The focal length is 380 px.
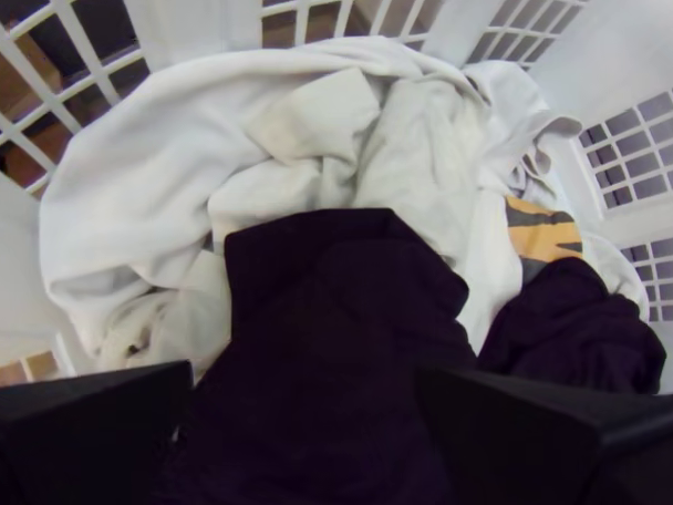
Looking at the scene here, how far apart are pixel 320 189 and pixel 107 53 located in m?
0.11

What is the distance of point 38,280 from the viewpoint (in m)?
0.16

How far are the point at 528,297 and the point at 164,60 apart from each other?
0.24 m

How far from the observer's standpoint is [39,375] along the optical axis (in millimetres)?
166

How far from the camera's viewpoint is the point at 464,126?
212 millimetres

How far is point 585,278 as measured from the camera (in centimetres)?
23.7

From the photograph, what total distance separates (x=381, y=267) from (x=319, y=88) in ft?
0.26

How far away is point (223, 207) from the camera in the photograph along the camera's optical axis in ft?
0.56

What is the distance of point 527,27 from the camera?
209mm

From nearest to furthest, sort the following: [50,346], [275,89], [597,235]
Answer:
[275,89] < [50,346] < [597,235]

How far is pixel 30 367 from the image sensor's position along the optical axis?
161 mm

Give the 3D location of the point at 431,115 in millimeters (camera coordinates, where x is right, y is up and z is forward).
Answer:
(50, 71, 185)

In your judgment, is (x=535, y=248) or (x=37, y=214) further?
(x=535, y=248)

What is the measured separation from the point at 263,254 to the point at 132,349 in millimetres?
93

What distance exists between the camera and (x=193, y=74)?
13.2 cm

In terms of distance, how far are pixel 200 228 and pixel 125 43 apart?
3.62 inches

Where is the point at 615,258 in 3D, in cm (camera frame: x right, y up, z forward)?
(26.6, -0.1, 29.2)

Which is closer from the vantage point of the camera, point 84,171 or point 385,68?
point 84,171

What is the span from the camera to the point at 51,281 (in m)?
0.15

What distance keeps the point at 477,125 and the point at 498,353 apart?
5.53 inches

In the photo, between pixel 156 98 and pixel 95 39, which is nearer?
pixel 95 39

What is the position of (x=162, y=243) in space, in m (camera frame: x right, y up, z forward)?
(-0.081, 0.005, 0.164)

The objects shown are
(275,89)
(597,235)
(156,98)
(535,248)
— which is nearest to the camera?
(156,98)
